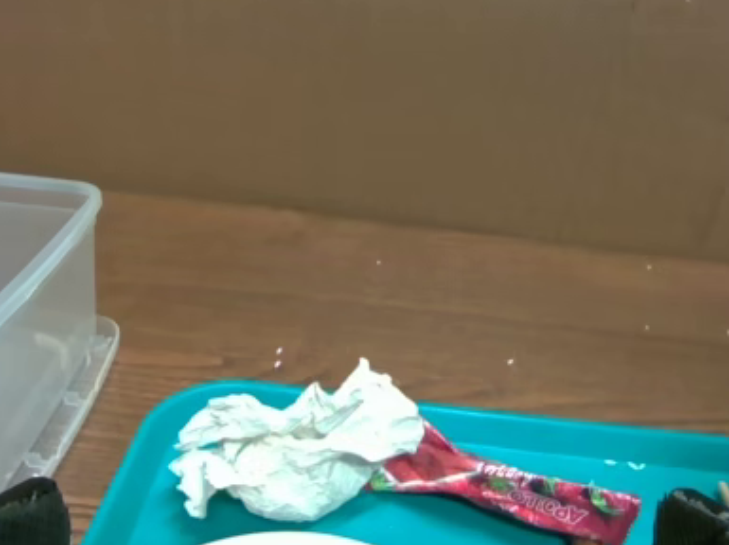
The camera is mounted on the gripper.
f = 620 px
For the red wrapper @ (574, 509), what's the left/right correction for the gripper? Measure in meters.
Should be 0.098 m to the right.
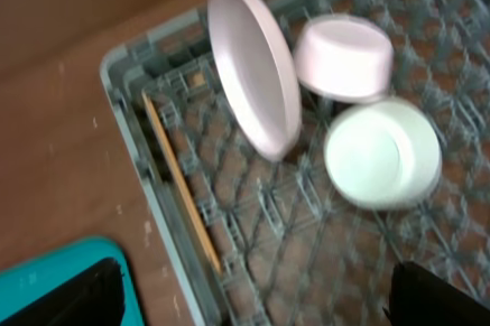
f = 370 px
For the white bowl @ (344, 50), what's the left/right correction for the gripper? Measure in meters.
Should be 0.089 m to the right.
